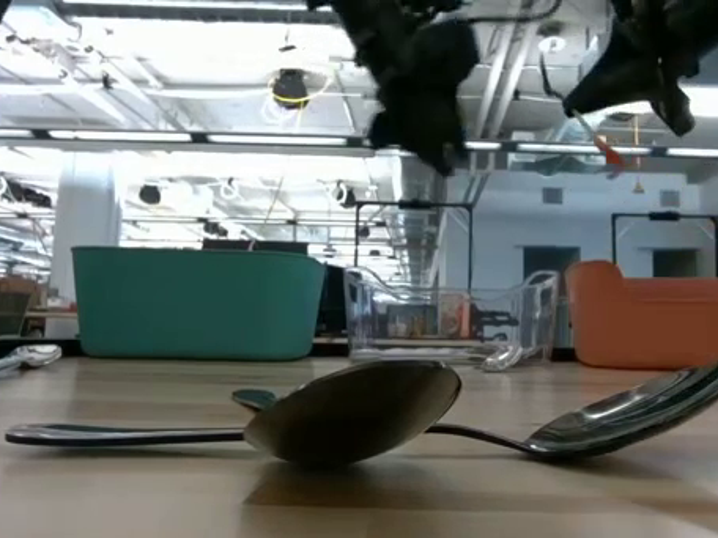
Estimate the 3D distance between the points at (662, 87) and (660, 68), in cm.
2.2
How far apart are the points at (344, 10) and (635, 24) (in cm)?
25.6
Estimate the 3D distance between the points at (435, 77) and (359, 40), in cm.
9.1
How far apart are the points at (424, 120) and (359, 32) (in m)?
0.101
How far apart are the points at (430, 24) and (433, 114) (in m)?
0.075
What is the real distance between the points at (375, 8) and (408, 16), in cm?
3.2
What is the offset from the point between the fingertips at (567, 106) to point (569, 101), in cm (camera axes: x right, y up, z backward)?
0.0, 0.2, 0.6
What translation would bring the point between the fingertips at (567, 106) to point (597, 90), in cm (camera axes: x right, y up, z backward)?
1.9, 0.5, 2.3
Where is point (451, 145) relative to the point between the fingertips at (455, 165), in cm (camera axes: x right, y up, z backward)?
-0.6, 1.2, 2.8
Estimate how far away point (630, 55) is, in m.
0.416
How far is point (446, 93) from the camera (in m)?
0.464
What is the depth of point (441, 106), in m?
0.464
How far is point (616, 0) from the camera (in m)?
0.471
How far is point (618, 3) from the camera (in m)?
0.473
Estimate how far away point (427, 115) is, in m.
0.452
